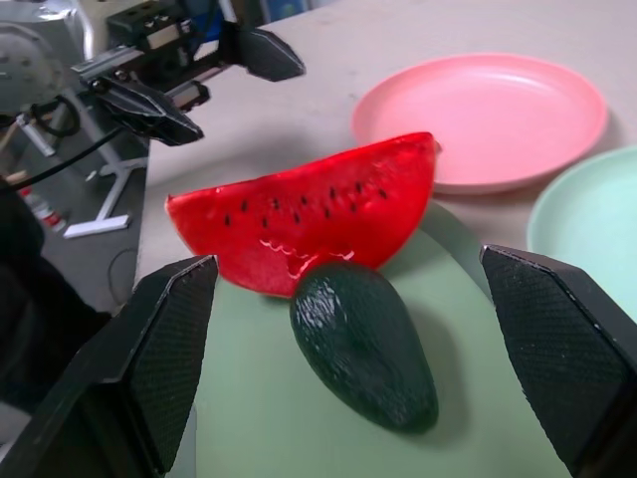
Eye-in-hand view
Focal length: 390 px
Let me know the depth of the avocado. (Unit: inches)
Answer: 7.0
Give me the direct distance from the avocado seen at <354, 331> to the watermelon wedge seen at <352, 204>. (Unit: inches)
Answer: 3.1
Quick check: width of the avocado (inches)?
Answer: 1.9
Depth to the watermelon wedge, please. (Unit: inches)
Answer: 9.0
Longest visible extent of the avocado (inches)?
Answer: 3.4
